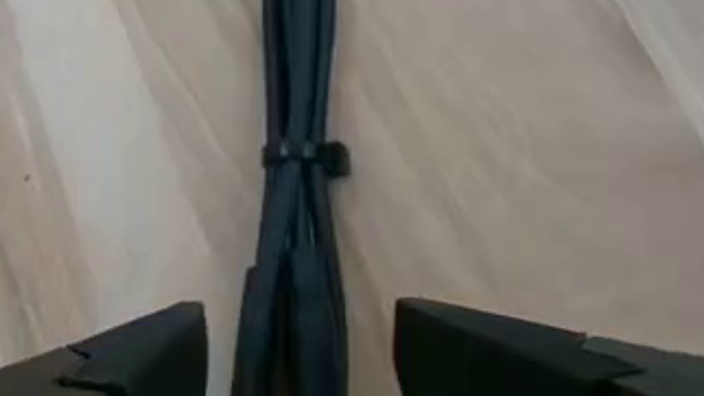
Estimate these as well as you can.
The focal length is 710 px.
Please tell me the depth of pixel (291, 173) as seen from the camera. 14.8 centimeters.
Estimate the distance that separates pixel (272, 366) and pixel (134, 25). Around 9.3 centimeters, point to point.
Depth to pixel (272, 366), please. Somewhere near 14.2 centimeters.
Which of pixel (134, 25) and pixel (322, 195) is at the greater distance from the camera? The more distant is pixel (134, 25).
what is distance of pixel (143, 239) to the camera Maybe 15.7 centimeters.
So how far away from us is pixel (460, 283) in this picture? It's roughly 15.7 centimeters from the lens.
How far is pixel (119, 213) from me, looking through this camera? Roughly 15.9 centimeters from the viewpoint.
